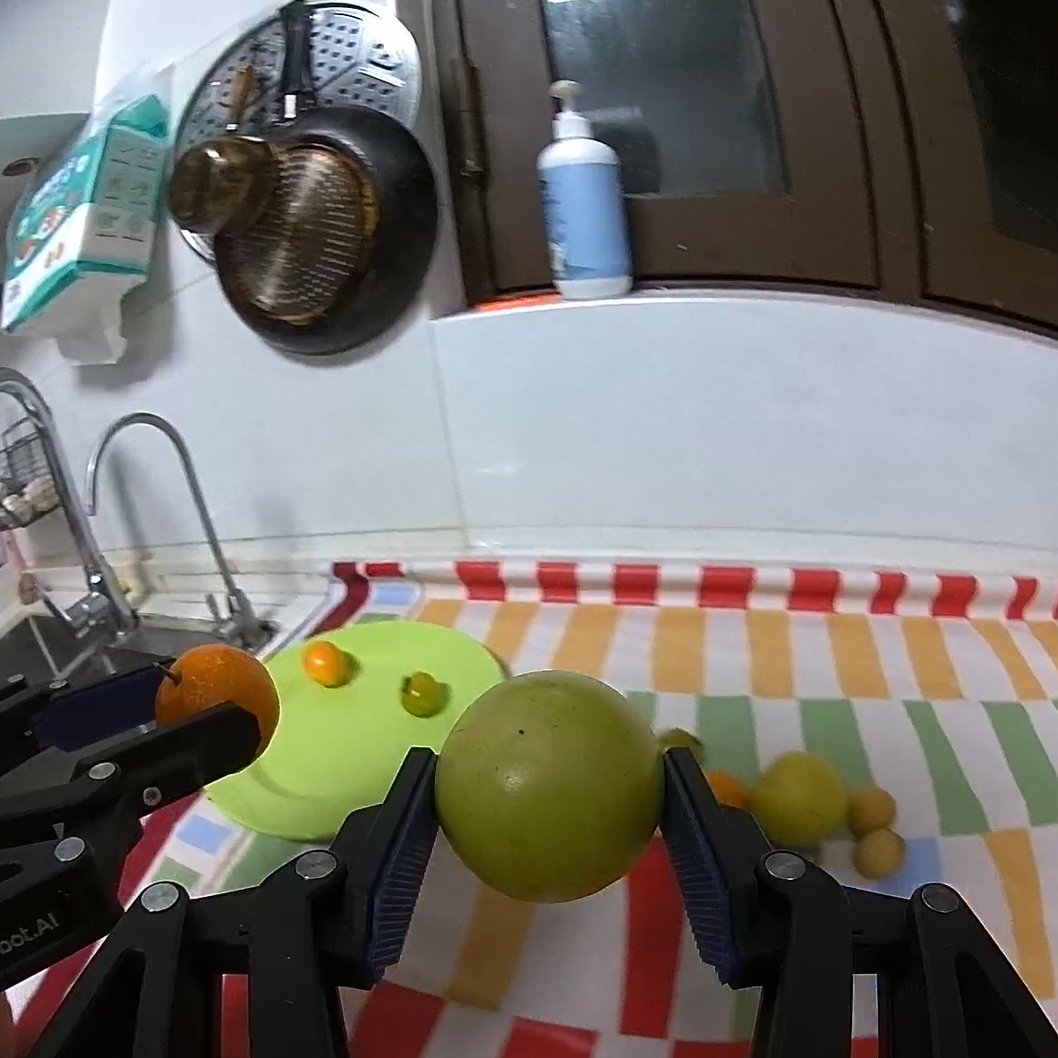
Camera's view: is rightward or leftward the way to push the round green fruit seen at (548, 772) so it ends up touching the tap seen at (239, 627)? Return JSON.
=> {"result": "leftward"}
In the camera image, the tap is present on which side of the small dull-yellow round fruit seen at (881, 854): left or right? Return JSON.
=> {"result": "left"}
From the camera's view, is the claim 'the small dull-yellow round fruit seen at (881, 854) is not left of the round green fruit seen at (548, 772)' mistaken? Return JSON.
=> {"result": "no"}
